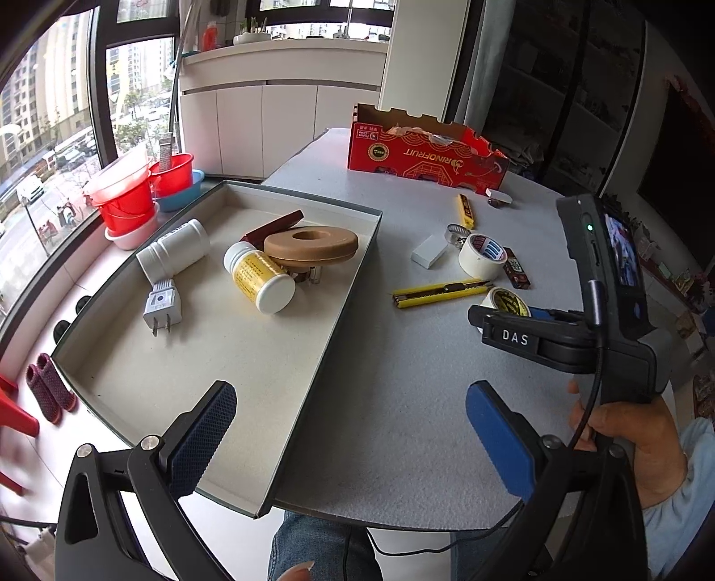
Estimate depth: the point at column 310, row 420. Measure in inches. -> About 6.6 in from the camera.
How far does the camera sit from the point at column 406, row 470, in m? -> 0.152 m, roughly.
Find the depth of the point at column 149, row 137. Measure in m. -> Around 1.040 m.
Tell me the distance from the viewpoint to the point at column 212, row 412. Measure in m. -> Roughly 0.085 m from the viewpoint.
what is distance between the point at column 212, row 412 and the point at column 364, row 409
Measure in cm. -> Straight line: 11.5 cm.
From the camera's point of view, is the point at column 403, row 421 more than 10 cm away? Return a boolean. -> True
